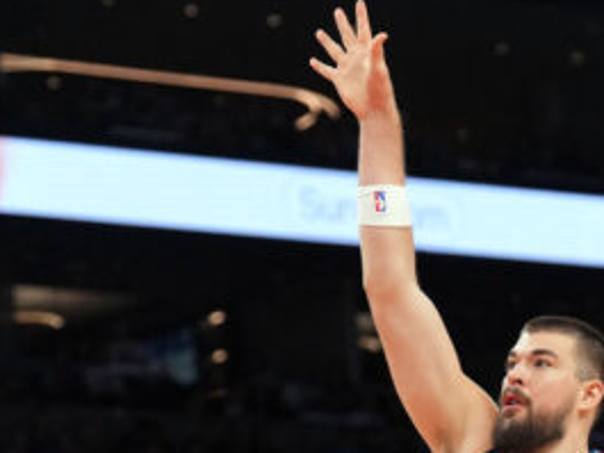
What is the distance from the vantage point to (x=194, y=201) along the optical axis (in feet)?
80.2

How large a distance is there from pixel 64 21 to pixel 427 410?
23154mm

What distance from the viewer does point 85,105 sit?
24.9 meters

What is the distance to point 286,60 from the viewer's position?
30.3m

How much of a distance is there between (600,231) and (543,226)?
0.79 meters

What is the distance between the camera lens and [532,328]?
18.4ft

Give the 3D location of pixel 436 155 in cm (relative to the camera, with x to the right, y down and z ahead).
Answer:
(146, -77, 2610)

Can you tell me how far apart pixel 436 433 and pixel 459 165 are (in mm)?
20216

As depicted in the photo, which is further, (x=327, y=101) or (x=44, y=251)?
(x=327, y=101)

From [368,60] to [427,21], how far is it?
911 inches

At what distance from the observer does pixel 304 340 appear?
28143 millimetres

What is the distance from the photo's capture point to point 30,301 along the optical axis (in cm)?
2979

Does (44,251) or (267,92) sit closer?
(44,251)

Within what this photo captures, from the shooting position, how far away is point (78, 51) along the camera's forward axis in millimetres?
29800

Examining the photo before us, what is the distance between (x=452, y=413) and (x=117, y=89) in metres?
24.3

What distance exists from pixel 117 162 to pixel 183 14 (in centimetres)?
471

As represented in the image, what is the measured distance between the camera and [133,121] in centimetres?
2507

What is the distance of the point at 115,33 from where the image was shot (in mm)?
29178

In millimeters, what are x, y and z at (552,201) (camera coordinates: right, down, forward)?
(2769, -277, 26445)

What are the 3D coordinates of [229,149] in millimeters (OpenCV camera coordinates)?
(-748, -794, 24595)
